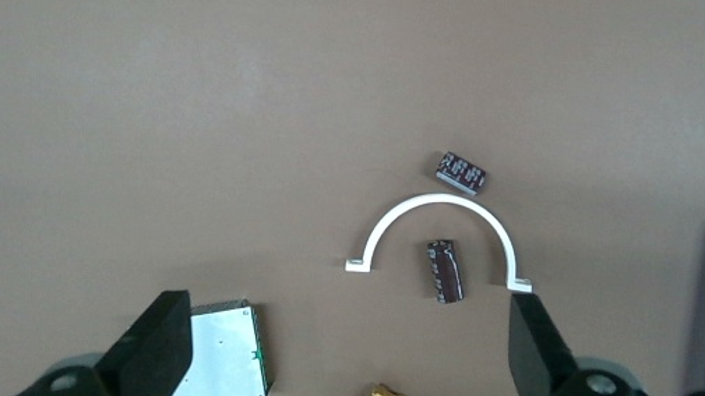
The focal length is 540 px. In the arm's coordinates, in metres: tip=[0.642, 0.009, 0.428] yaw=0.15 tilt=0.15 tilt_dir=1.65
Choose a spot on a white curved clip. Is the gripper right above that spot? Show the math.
White curved clip: at (353, 265)
Going straight down, the gripper lands at: (372, 201)
Gap right in the image ≈ -0.022 m
Gap up in the image ≈ -0.070 m
Image right, in the arm's axes = (cos(yaw), sin(yaw)) = (cos(0.15), sin(0.15)) = (0.989, 0.149)
Image up, in the arm's axes = (-sin(yaw), cos(yaw)) = (-0.149, 0.989)
Move = gap right · image right + gap up · image up = -0.022 · (0.989, 0.149) + (-0.070) · (-0.149, 0.989) = (-0.011, -0.073) m
New position = tip + move = (0.642, 0.009) + (-0.011, -0.073) = (0.631, -0.064) m
Distance to move = √((-0.011)² + (-0.073)²) = 0.074 m
Lined up (within 0.02 m)? 0.074 ≥ 0.02, so no
